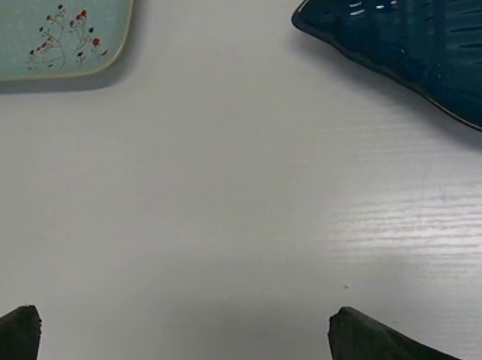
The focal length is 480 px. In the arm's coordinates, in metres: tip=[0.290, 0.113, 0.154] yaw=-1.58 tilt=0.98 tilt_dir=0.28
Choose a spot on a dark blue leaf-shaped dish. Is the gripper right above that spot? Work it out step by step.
Dark blue leaf-shaped dish: at (471, 26)
Going straight down, the gripper lands at: (293, 296)
Error right in the picture ~ 0.103 m
Error up in the picture ~ 0.144 m
Picture right, in the arm's axes = (cos(yaw), sin(yaw)) = (cos(-1.58), sin(-1.58)) = (-0.009, -1.000)
Picture up, in the arm's axes = (-sin(yaw), cos(yaw)) = (1.000, -0.009)
Move = error right * picture right + error up * picture up = 0.103 * (-0.009, -1.000) + 0.144 * (1.000, -0.009) = (0.143, -0.104) m
Goal = tip + move = (0.290, 0.113) + (0.143, -0.104) = (0.433, 0.009) m
Distance to move = sqrt(0.143**2 + (-0.104)**2) = 0.177 m
Lined up (within 0.02 m)? 0.177 >= 0.02, so no
